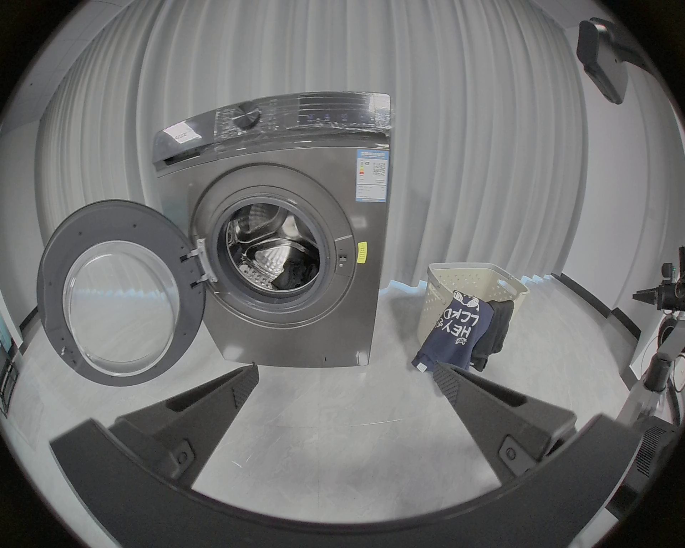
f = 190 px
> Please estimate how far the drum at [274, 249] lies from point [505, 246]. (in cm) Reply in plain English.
About 148.4 cm apart.
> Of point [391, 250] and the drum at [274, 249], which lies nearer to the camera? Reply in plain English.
the drum at [274, 249]
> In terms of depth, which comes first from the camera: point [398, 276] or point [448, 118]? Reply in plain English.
Point [448, 118] is closest.
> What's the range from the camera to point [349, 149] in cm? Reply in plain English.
Approximately 32.9 cm.
